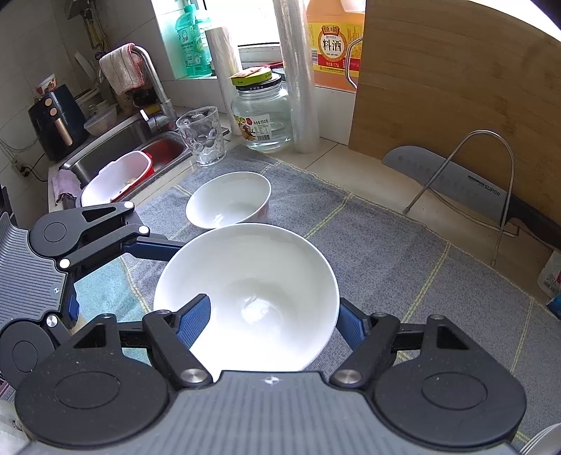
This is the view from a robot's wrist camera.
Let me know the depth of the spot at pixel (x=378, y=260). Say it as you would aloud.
Two hundred eighty-two millimetres.

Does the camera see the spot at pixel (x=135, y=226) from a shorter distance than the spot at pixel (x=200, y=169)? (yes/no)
Yes.

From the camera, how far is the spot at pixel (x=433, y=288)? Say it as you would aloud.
Two hundred forty-five millimetres.

